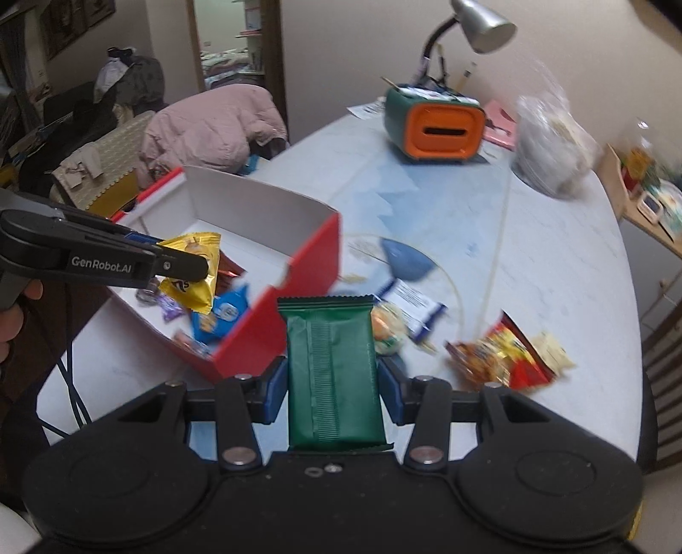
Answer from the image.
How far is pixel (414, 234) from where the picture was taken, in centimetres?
Around 47.6 cm.
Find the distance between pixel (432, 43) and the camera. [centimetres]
Around 64.8 cm.
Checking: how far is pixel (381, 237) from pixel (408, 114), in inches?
Around 10.3 in.
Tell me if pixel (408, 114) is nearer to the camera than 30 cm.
No.
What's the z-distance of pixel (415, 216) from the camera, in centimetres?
Around 50.5 cm.
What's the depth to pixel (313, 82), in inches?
Around 42.7 in.
